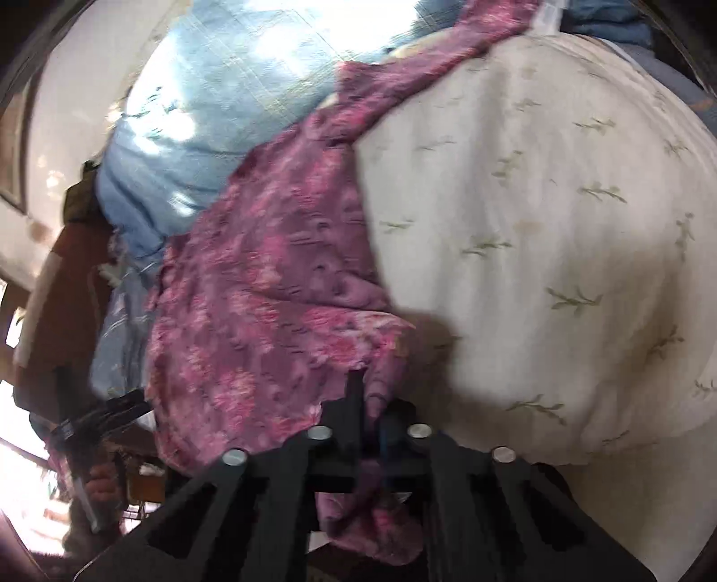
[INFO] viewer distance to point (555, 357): 4 inches.
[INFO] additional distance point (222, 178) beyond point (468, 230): 14 inches.
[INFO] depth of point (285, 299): 8 inches.
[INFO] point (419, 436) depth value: 3 inches.
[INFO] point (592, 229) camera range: 4 inches.
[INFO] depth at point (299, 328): 7 inches.
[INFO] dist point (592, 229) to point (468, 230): 3 inches.
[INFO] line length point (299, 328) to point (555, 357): 6 inches.
